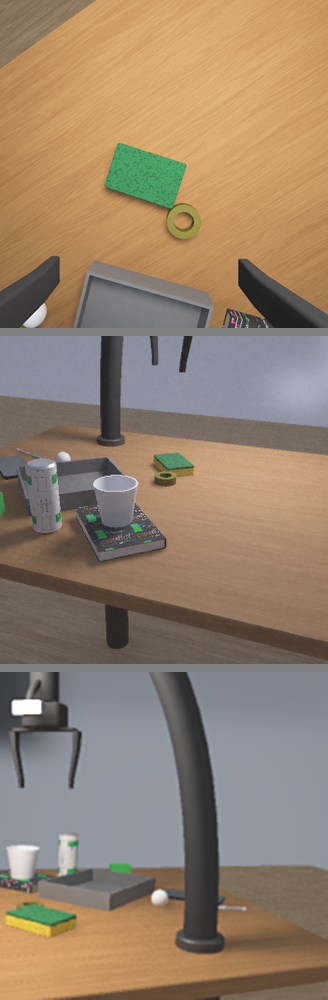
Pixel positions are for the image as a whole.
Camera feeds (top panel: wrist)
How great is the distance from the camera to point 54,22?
3.975 ft

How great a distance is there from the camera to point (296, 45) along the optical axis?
395 millimetres

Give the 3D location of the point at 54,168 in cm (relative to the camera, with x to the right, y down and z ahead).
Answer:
(-18.9, 0.8, 38.9)

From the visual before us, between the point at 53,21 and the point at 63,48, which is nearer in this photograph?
the point at 63,48

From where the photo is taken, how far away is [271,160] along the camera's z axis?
0.396 metres

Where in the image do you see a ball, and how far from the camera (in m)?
[37, 317], 0.356 m

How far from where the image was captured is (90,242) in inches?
15.41

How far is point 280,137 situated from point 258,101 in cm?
6.8

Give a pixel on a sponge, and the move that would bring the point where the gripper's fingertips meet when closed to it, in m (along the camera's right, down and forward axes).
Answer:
(145, 175), offset (-0.022, -0.041, 0.237)

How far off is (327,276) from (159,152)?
0.338 m

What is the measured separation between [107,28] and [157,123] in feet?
0.603

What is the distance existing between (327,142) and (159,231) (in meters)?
0.308

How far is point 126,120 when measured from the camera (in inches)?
15.40

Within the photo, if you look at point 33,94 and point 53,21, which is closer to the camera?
point 33,94

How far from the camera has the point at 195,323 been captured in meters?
0.392

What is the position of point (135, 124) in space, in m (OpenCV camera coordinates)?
(-0.049, -0.067, 0.391)

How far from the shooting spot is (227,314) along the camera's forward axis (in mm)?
392

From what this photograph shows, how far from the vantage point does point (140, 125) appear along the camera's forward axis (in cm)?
39.2
